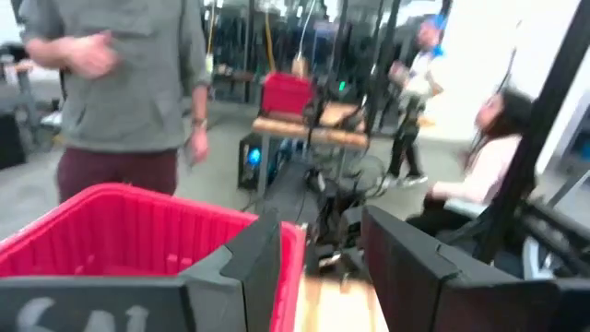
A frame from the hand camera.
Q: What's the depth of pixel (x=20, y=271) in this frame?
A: 45.5cm
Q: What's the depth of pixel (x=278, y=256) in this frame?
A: 9.5cm
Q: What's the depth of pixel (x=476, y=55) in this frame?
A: 412.7cm
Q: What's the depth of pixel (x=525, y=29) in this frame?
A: 380.9cm
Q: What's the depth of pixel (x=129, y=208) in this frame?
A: 63.0cm
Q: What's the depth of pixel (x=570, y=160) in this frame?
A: 434.0cm
